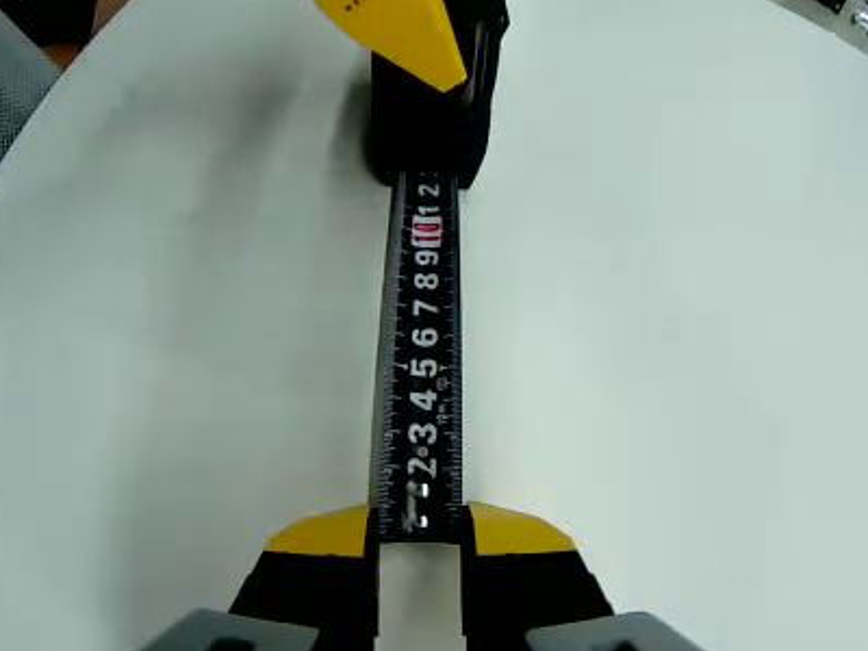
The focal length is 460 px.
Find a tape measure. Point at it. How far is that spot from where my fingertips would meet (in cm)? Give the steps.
Where the fingertips would meet: pixel (441, 499), depth ≈ 12.5 cm
Tape measure: pixel (415, 491), depth ≈ 11.0 cm
Forward = object depth - fingertip depth = 11.0 - 12.5 = -1.5 cm
Right of the fingertips ≈ -0.7 cm
Down from the fingertips ≈ -1.0 cm
Straight-line distance = √(forward² + right² + down²) = √((-1.5)² + (-0.7)² + (-1.0)²) = 1.9 cm
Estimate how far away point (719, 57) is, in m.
0.26
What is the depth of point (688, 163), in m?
0.20
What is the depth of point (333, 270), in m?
0.16
